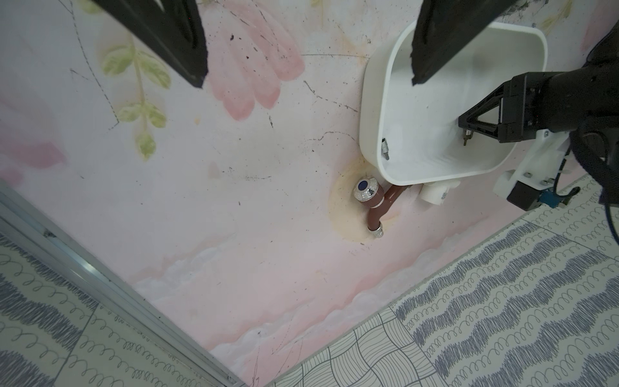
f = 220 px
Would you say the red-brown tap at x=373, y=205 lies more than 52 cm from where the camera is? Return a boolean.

false

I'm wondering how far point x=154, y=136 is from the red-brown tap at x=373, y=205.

27.7 cm

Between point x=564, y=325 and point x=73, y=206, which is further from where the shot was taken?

point x=564, y=325

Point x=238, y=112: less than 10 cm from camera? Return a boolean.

false

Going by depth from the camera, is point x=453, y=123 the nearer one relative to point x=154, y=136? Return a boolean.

false

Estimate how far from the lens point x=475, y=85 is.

33.1 cm

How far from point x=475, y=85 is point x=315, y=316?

45.4 cm

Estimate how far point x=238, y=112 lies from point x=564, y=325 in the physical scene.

61.7 cm

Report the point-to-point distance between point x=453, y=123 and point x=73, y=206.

50.0 cm

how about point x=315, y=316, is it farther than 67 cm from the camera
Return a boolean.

false

